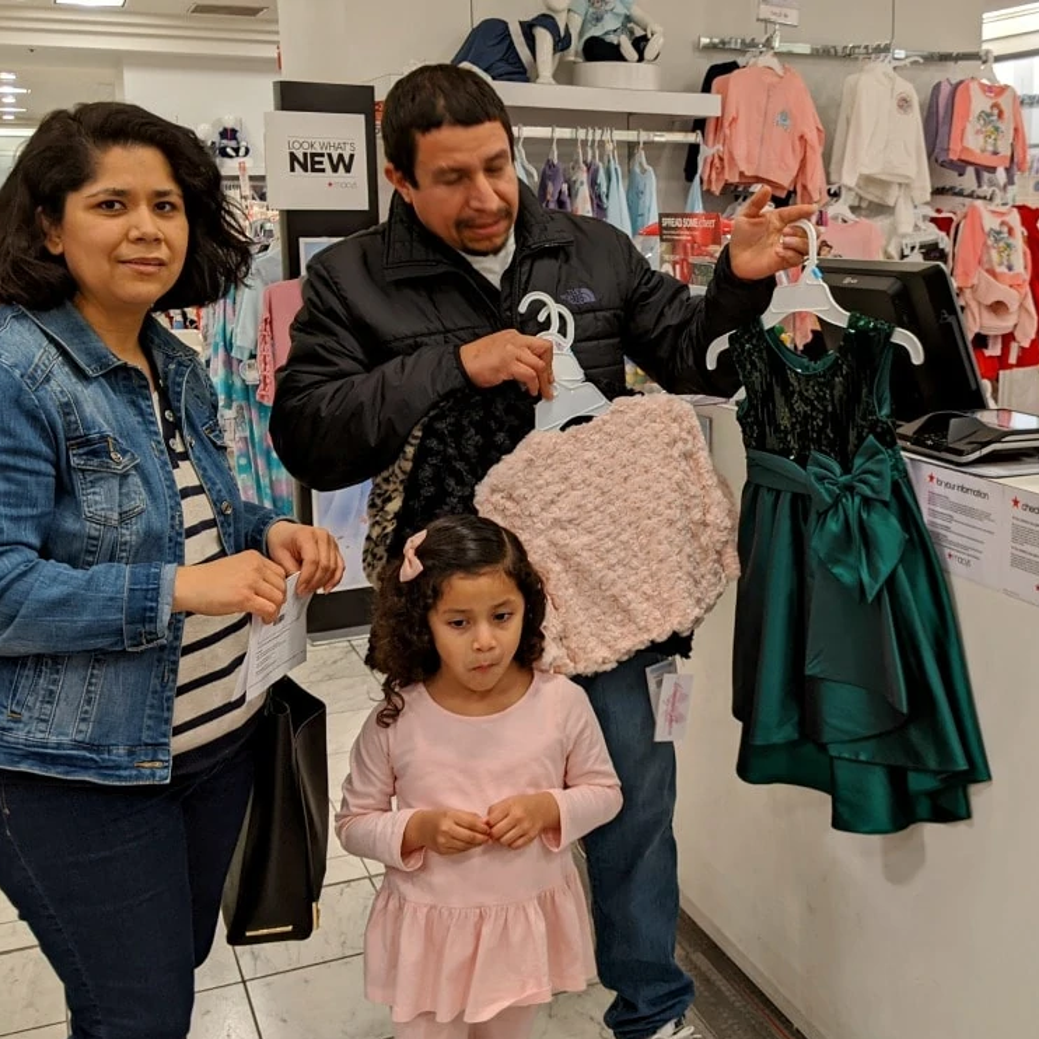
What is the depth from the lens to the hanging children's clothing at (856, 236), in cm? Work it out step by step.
Opposite edges: (819, 239), (884, 239)
True span across the view: about 26.9 cm
Apparent span = 884 - 819 = 65 px
Focal length: about 1200 px
Depth = focal length * true span / apparent span = 1200 * 26.9 / 65 = 496.6 cm
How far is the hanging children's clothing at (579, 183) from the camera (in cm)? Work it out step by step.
Opposite edges: (579, 151), (585, 215)
True span across the view: about 24.2 cm
Apparent span = sqrt((585 - 579)^2 + (215 - 151)^2) = 64 px
Depth = focal length * true span / apparent span = 1200 * 24.2 / 64 = 453.8 cm
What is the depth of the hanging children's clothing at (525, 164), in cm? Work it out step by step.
Opposite edges: (515, 136), (535, 194)
True span across the view: about 22.2 cm
Apparent span = sqrt((535 - 515)^2 + (194 - 136)^2) = 61 px
Depth = focal length * true span / apparent span = 1200 * 22.2 / 61 = 436.7 cm
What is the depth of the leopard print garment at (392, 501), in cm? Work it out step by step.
Opposite edges: (421, 421), (374, 586)
True span across the view: about 25.8 cm
Apparent span = sqrt((421 - 374)^2 + (586 - 421)^2) = 172 px
Depth = focal length * true span / apparent span = 1200 * 25.8 / 172 = 180.0 cm
